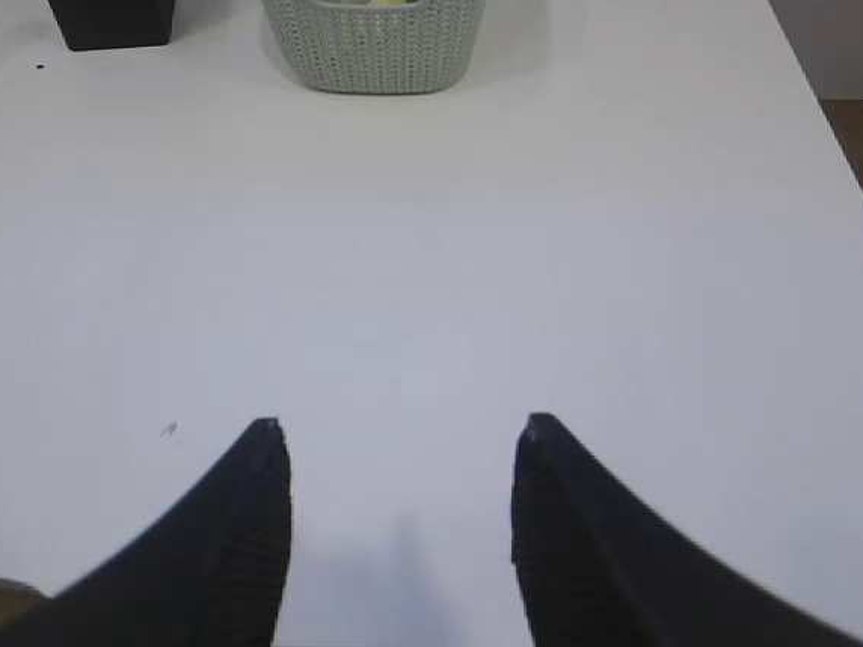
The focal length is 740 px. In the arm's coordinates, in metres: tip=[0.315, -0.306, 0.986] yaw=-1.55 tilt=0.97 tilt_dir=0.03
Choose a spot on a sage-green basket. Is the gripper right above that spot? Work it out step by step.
Sage-green basket: pixel (371, 32)
Spot straight below the gripper: (398, 617)
Gap right in the picture ≈ -0.011 m
Gap up in the picture ≈ 0.334 m
Picture right, in the arm's axes = (cos(yaw), sin(yaw)) = (cos(-1.55), sin(-1.55)) = (0.021, -1.000)
Picture up, in the arm's axes = (-sin(yaw), cos(yaw)) = (1.000, 0.021)
Move = gap right · picture right + gap up · picture up = -0.011 · (0.021, -1.000) + 0.334 · (1.000, 0.021) = (0.334, 0.018) m
Goal = tip + move = (0.315, -0.306) + (0.334, 0.018) = (0.649, -0.288) m
Distance to move = √(0.334² + 0.018²) = 0.334 m
Lined up (within 0.02 m)? 0.334 ≥ 0.02, so no
